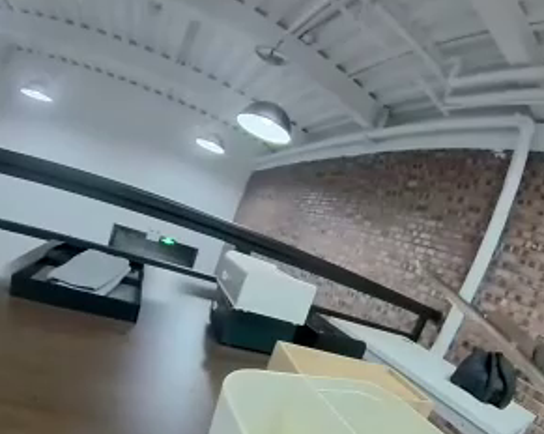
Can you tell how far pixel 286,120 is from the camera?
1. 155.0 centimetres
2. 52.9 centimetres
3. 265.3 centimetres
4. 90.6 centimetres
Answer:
3.
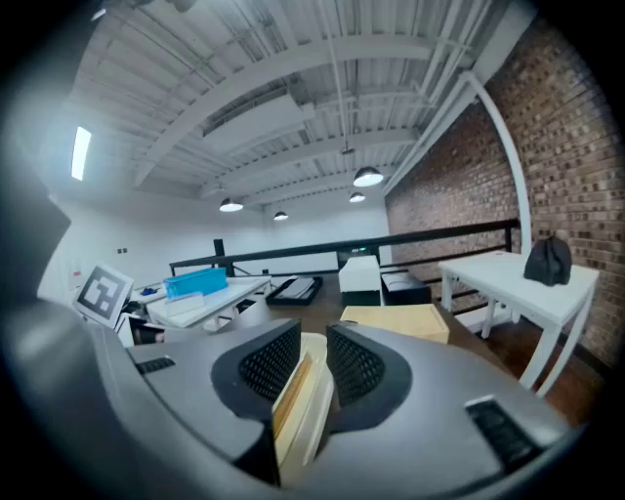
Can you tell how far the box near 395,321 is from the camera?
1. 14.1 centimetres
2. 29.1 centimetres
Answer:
2.
